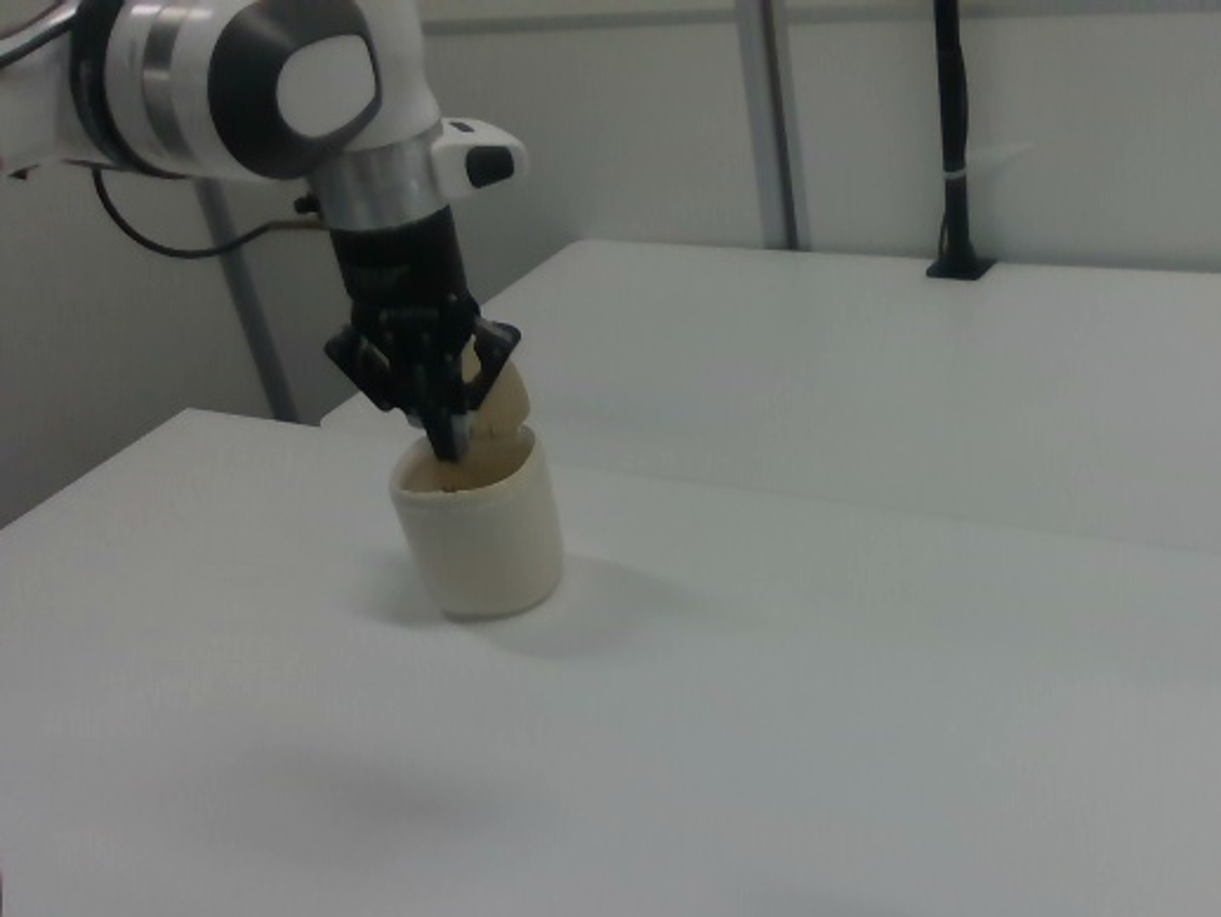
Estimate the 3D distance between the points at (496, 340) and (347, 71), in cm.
20.5
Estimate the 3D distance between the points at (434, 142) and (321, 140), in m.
0.109
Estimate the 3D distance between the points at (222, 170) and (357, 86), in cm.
8.4
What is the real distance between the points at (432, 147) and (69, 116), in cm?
19.4
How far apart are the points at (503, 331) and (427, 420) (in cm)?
8.7
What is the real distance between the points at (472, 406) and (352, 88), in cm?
23.9
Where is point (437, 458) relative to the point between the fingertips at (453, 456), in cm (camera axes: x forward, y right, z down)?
-1.0, -0.9, 0.2
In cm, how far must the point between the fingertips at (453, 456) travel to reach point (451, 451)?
1.6
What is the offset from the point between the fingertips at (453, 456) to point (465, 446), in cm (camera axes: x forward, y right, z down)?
-1.5, 1.1, -0.5
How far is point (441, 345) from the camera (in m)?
0.924
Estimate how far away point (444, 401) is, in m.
0.949
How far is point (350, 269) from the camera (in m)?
0.878
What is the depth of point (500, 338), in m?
0.918
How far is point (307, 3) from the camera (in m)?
0.745
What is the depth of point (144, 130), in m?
0.744
